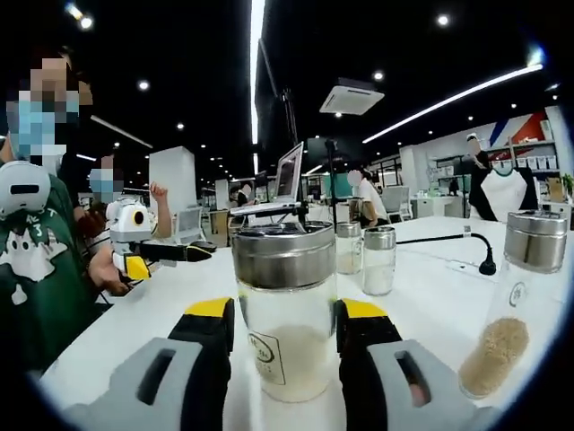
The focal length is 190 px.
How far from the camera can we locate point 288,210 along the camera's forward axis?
2.260ft

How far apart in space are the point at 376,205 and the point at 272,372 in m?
2.302

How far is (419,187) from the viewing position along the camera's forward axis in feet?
15.453

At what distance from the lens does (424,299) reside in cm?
17.4

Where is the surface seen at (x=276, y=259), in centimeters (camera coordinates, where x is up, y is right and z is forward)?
(-1.7, -0.3, 7.0)

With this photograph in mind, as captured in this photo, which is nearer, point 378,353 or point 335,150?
point 378,353

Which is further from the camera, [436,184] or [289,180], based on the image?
[436,184]

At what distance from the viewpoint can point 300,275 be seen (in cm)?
7.1

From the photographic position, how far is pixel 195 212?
2334mm

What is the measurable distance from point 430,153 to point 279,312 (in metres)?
6.344

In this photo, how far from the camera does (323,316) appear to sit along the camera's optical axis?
0.258ft

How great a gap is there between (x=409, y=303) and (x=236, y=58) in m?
2.678

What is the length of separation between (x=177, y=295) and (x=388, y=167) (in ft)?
20.111

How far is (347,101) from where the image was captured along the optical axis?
2643 millimetres

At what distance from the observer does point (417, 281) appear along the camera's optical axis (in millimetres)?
224

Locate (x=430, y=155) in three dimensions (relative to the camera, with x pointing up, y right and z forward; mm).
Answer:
(1781, 4380, 4251)

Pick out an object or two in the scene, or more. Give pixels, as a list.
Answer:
- brown-filled bottle (520, 305)
